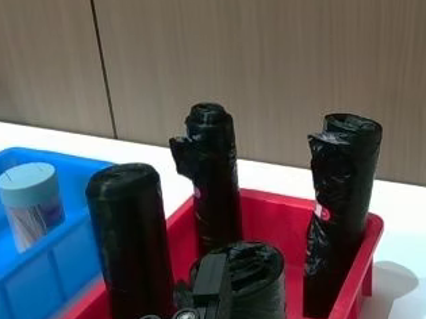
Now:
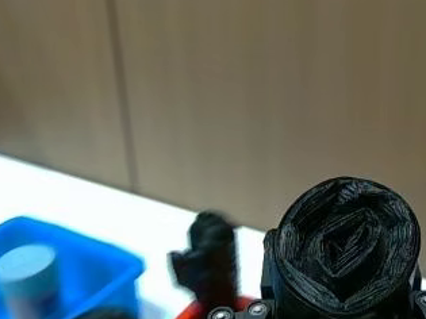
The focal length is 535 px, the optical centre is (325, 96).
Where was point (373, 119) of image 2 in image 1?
[343, 35]
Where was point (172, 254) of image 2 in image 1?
[173, 142]
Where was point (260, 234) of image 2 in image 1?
[242, 161]
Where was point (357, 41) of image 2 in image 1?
out of view
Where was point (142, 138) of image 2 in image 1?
[122, 81]
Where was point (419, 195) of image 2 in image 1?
[389, 103]
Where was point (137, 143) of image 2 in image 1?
[116, 87]
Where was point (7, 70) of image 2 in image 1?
out of view
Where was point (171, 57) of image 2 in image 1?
out of view
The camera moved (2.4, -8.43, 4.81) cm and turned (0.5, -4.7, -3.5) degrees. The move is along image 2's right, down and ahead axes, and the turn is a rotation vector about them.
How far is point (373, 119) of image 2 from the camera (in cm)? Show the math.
Match in image 1: (343, 35)
Lens distortion: small
Corrected for the turn = (343, 35) rotated by (-0.5, 4.7, 3.5) degrees = (391, 42)
Parallax in y = 42 - 119 = -77 px
Pixels from centre = 42 - 96 = -54 px
Depth = (focal length × move down - pixels from centre × move ahead) / parallax = (535 × (-8.43) - (-54) × 4.81) / (-77) = (-4510.05 - (-259.74)) / (-77) = -4250.31 / (-77) = 55.2 cm
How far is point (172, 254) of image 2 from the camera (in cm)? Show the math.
Match in image 1: (173, 142)
Lens distortion: small
Corrected for the turn = (173, 142) rotated by (-0.5, 4.7, 3.5) degrees = (217, 138)
Parallax in y = 138 - 254 = -116 px
Pixels from centre = 138 - 96 = 42 px
Depth = (focal length × move down - pixels from centre × move ahead) / parallax = (535 × (-8.43) - 42 × 4.81) / (-116) = (-4510.05 - 202.02) / (-116) = -4712.07 / (-116) = 40.6 cm
